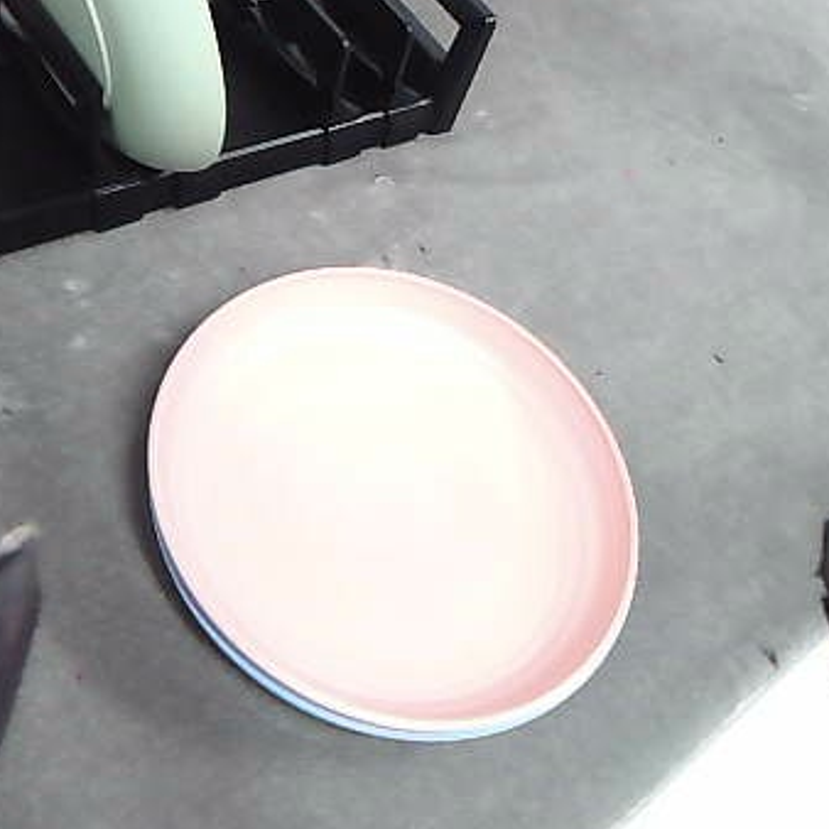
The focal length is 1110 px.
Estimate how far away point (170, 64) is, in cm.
41.0
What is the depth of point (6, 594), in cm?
11.5
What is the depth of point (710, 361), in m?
0.585
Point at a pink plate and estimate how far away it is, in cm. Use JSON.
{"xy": [396, 513], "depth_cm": 45.8}
